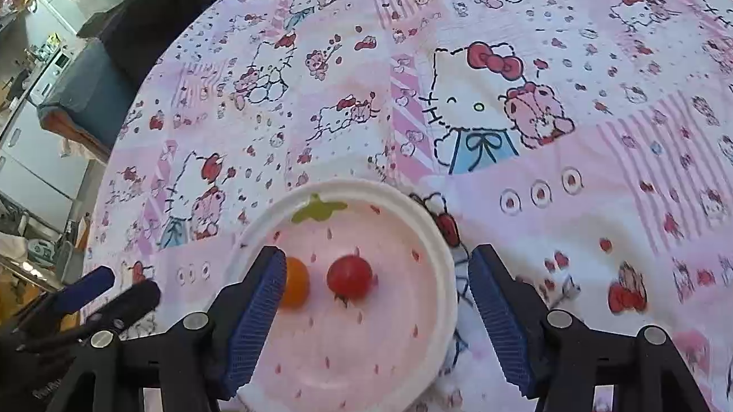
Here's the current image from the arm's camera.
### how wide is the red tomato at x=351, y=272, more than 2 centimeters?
Yep.

